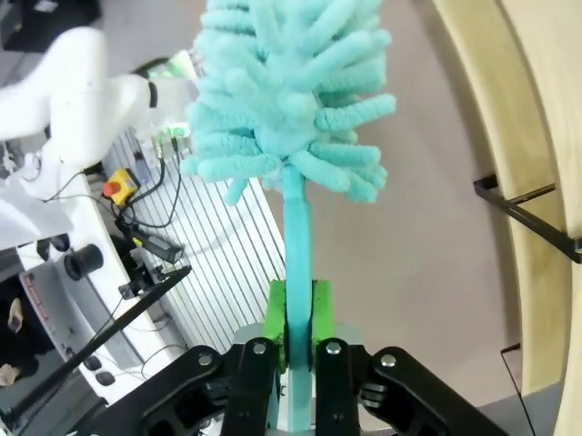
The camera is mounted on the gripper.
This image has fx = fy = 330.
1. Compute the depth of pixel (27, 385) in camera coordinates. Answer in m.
The camera is 1.204 m from pixel (27, 385).
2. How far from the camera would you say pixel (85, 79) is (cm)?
Somewhere near 42.8 cm.
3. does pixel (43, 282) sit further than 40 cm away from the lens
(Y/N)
Y.
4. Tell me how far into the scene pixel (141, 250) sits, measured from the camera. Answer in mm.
Pixel (141, 250) sits about 931 mm away.
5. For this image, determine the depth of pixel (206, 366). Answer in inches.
Roughly 3.7 in.
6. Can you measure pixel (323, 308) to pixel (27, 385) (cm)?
Estimated: 199.1 cm.
